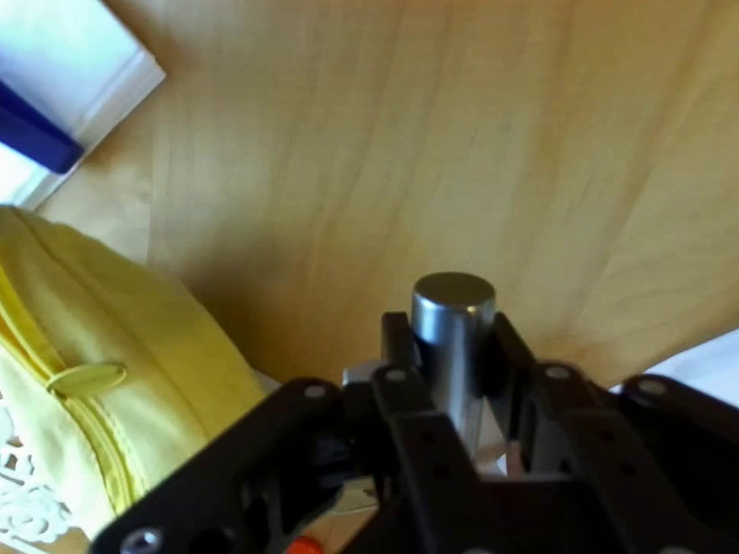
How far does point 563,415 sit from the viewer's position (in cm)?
10.6

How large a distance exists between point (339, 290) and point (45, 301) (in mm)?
119

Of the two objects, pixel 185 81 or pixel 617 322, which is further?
pixel 617 322

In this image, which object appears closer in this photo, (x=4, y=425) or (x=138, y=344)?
(x=138, y=344)

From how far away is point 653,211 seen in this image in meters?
0.227

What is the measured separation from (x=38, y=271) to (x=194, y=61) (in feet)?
0.325

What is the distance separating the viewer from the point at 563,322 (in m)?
0.250

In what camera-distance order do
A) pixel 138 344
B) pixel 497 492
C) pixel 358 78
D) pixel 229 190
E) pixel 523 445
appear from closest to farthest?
pixel 497 492 → pixel 523 445 → pixel 138 344 → pixel 358 78 → pixel 229 190

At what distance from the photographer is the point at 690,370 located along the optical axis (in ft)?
0.814

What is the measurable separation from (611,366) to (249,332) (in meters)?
0.166

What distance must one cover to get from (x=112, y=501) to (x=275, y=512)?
116 millimetres

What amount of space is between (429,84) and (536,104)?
40mm

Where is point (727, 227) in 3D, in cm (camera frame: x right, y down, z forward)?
(14.0, -1.9, 22.8)

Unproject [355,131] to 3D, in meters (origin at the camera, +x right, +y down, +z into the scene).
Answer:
(-0.006, -0.056, 0.220)

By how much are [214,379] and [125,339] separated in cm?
3.5

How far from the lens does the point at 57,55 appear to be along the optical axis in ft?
0.673

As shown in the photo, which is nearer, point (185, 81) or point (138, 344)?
point (138, 344)

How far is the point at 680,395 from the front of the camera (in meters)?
0.119

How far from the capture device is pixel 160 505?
0.086m

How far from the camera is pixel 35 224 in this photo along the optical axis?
0.169 m

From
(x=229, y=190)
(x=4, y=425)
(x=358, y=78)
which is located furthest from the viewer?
(x=4, y=425)

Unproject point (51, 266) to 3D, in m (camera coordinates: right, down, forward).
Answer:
(-0.096, -0.003, 0.166)

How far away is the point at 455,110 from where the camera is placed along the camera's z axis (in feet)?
0.703
